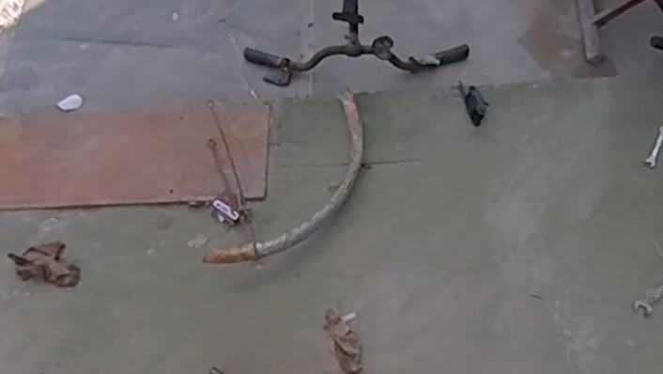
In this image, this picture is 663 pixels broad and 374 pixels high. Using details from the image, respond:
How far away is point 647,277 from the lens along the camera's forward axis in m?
1.267

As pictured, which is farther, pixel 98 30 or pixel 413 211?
pixel 98 30

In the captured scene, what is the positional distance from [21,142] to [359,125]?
2.670 feet

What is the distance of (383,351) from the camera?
125.5 cm

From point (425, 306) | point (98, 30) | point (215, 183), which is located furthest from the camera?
point (98, 30)

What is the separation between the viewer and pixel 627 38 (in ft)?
4.865

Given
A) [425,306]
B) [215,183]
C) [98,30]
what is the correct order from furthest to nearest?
[98,30] → [215,183] → [425,306]

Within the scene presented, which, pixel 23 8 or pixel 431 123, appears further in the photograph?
pixel 23 8

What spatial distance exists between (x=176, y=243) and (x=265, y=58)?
0.497 m

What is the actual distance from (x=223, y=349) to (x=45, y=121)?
0.737 m

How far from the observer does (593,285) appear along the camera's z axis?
4.180 ft

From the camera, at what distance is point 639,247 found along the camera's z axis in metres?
1.297

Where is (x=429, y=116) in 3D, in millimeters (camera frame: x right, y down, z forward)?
(223, -161, 1458)

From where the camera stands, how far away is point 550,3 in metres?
1.574

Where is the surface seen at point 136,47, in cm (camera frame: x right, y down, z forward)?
(-49.3, -35.3, 162.5)

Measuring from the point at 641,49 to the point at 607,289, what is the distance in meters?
0.578

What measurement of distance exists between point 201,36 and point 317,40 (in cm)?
30.6

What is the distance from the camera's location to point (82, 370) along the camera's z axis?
1303 mm

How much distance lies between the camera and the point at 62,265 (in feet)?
4.552

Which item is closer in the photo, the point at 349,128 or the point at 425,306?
the point at 425,306

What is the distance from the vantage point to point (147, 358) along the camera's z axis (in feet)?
4.263

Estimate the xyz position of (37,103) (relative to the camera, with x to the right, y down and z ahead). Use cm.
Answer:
(-73.1, -20.6, 159.6)

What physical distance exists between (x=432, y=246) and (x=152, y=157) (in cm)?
66.7
